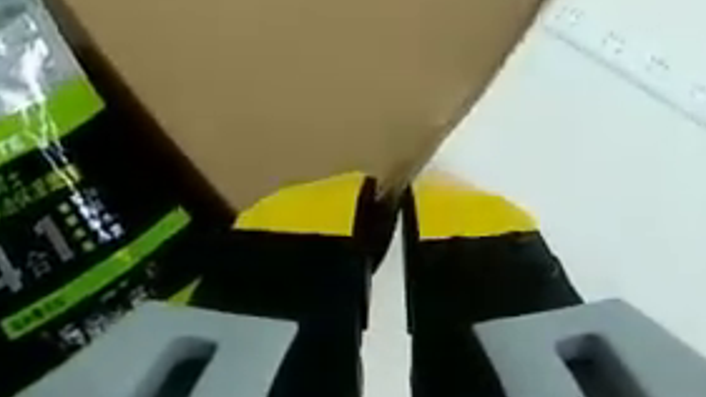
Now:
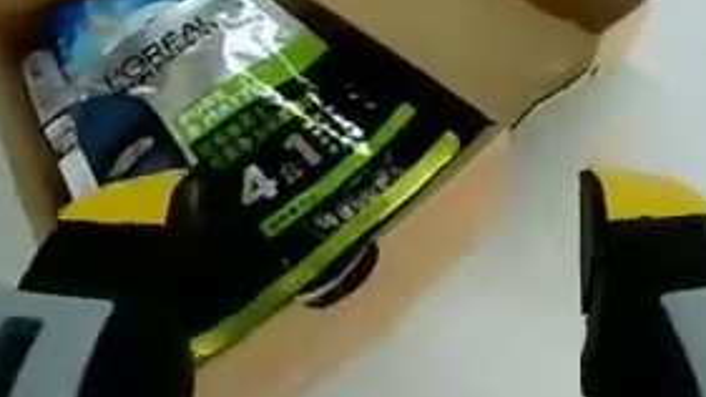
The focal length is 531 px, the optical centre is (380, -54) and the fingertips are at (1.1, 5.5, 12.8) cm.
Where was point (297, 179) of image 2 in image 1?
[45, 275]
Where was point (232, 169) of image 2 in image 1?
out of view
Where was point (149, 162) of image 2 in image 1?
out of view
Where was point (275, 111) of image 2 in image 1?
[33, 179]
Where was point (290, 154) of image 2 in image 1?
[39, 241]
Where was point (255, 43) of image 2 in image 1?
[20, 85]
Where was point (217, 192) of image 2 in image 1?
out of view
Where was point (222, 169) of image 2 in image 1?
out of view
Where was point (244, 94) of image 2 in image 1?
[2, 149]
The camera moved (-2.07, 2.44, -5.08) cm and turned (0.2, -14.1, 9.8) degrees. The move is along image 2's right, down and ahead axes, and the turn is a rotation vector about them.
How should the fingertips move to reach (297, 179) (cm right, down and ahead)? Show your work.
In image 1: (45, 275)
Lens distortion: too large to triangulate
Estimated depth ~ 17.7 cm
Right of the camera ~ -3.0 cm
Down from the camera ~ 8.4 cm
Offset = (right, down, depth) - fingertips = (-3.0, 8.4, 17.7) - (1.1, 5.5, 12.8) = (-4.1, 2.9, 4.9) cm
Between the fingers? no
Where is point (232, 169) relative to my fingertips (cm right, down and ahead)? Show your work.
In image 1: out of view, so can't triangulate
Estimated depth ~ 18.1 cm
Right of the camera ~ -5.6 cm
Down from the camera ~ 8.3 cm
Offset = (right, down, depth) - fingertips = (-5.6, 8.3, 18.1) - (1.1, 5.5, 12.8) = (-6.7, 2.8, 5.3) cm
Between the fingers? no
